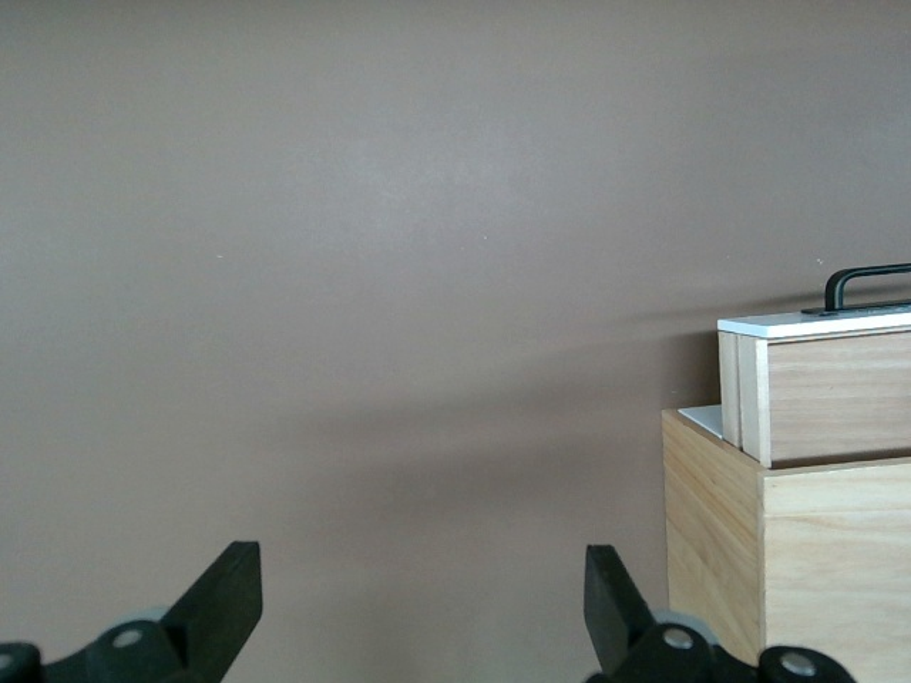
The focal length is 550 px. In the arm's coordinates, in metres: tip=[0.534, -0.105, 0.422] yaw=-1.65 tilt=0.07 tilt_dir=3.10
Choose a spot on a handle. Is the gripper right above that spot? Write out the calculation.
Handle: pixel (840, 278)
Where the gripper would land: (449, 341)
Offset right in the image ≈ 0.312 m
Offset up in the image ≈ 0.065 m
Image right, in the arm's axes = (cos(yaw), sin(yaw)) = (cos(-1.65), sin(-1.65)) = (-0.079, -0.997)
Image up, in the arm's axes = (-sin(yaw), cos(yaw)) = (0.997, -0.079)
Move = offset right × image right + offset up × image up = 0.312 × (-0.079, -0.997) + 0.065 × (0.997, -0.079) = (0.040, -0.316) m
Target = tip + move = (0.534, -0.105) + (0.040, -0.316) = (0.574, -0.421) m
Distance to move = √(0.040² + (-0.316)²) = 0.319 m
Lined up (within 0.02 m)? 0.319 ≥ 0.02, so no
